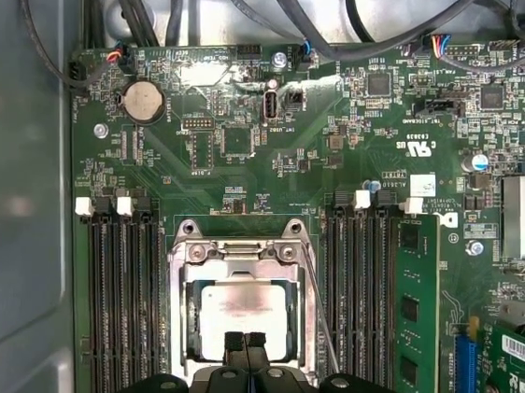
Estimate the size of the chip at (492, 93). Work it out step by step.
True span: about 1.2 cm
Edge pixels: (492, 85), (492, 109)
Span in pixels = 109 - 85 = 24 px
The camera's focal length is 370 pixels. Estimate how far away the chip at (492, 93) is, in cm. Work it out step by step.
Depth = focal length * true span / span in pixels = 370 * 1.2 / 24 = 18.5 cm
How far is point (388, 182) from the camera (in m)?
0.19
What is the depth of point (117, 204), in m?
0.18
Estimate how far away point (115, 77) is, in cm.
19.6
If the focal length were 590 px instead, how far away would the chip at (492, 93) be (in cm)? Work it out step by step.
Depth = focal length * true span / span in pixels = 590 * 1.2 / 24 = 29.5 cm
